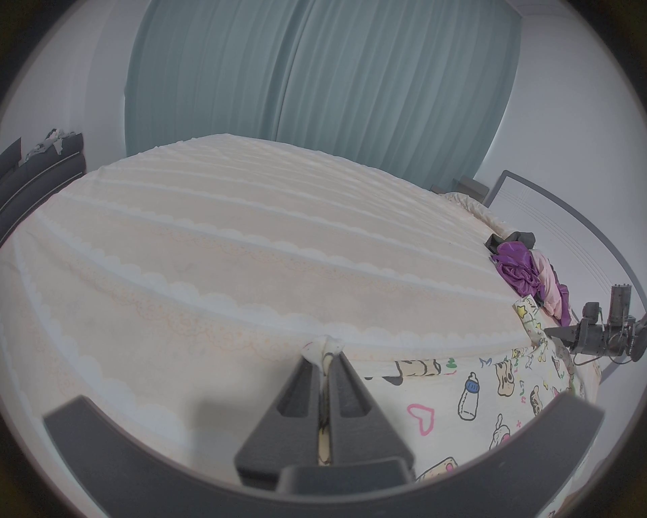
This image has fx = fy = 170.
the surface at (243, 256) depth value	14.2 cm
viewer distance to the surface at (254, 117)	94.5 cm
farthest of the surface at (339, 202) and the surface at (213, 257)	the surface at (339, 202)
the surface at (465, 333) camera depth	13.8 cm
